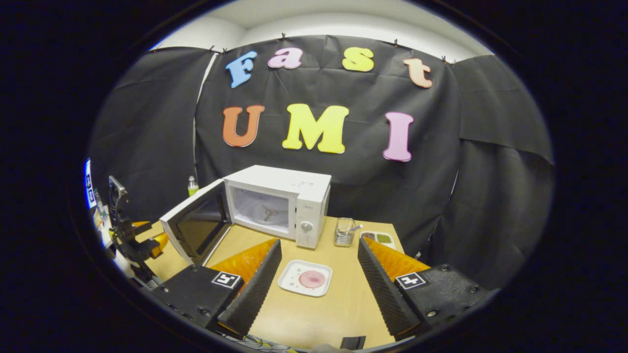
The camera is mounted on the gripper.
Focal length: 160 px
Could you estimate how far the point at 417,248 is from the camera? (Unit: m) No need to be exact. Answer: 0.91
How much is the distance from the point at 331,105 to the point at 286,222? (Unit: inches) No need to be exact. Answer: 30
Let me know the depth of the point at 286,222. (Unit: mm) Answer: 664
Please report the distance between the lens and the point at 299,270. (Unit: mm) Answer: 438
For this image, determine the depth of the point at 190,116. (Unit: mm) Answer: 757
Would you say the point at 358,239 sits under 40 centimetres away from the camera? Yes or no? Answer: no
